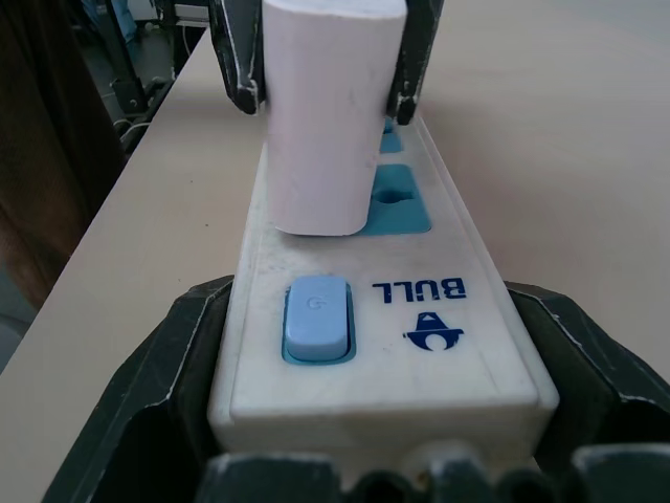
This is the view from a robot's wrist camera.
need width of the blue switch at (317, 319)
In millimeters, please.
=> about 12 mm
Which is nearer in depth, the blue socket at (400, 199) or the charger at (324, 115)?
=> the charger
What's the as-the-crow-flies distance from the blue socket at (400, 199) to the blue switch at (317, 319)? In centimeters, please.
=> about 4.7 cm
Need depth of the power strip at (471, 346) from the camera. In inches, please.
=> about 2.8 in
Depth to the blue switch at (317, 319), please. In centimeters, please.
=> about 7.2 cm
